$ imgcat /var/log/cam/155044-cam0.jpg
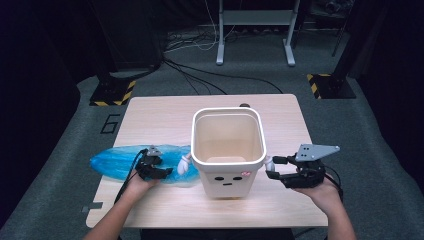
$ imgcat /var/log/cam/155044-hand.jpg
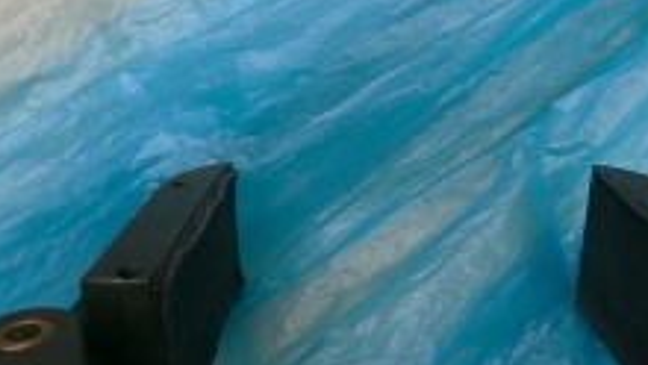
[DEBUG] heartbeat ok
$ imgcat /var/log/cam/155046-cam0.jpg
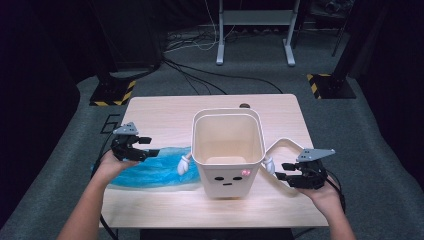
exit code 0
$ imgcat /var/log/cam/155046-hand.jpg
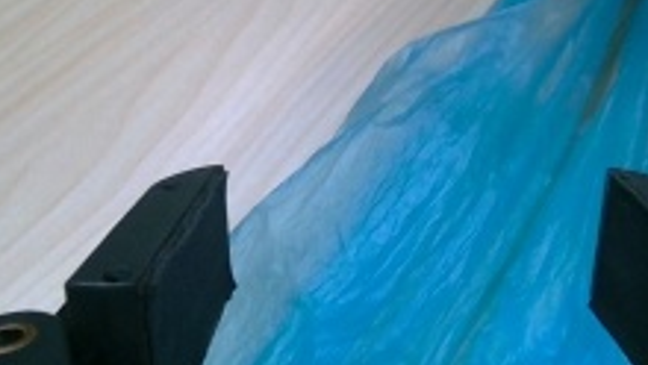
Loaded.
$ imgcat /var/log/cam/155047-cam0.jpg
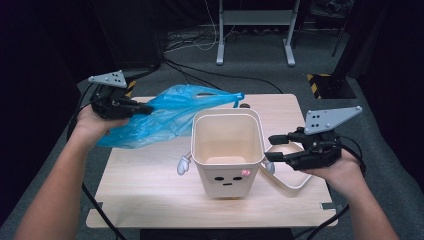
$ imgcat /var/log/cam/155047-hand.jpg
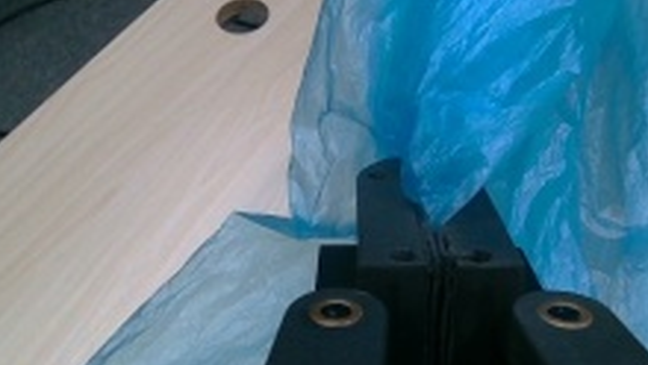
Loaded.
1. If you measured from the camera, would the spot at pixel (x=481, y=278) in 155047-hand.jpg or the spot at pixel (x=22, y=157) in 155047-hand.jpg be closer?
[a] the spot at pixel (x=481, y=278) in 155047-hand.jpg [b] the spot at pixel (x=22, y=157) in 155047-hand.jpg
a
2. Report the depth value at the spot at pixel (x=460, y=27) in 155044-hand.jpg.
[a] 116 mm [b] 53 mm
a
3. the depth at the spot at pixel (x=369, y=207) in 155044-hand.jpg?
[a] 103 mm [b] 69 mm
a
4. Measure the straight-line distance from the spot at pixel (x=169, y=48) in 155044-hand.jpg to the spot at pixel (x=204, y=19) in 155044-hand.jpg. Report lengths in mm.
8 mm
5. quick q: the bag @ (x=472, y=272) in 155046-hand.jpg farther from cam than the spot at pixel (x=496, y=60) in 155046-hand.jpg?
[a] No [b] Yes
a
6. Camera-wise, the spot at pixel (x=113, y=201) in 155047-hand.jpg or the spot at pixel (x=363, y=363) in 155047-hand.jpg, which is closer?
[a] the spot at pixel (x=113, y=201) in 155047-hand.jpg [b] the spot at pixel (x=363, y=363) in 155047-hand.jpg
b
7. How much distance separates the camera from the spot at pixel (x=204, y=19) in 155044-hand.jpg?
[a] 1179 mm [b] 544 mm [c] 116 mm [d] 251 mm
c
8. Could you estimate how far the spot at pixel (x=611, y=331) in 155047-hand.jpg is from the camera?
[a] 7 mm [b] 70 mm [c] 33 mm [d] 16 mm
b
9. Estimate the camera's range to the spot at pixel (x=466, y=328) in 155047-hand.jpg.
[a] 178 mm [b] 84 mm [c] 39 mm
b
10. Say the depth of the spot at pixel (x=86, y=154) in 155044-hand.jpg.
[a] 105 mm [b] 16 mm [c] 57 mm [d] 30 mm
a
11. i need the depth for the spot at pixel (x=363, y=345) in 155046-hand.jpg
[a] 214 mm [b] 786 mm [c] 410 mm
a
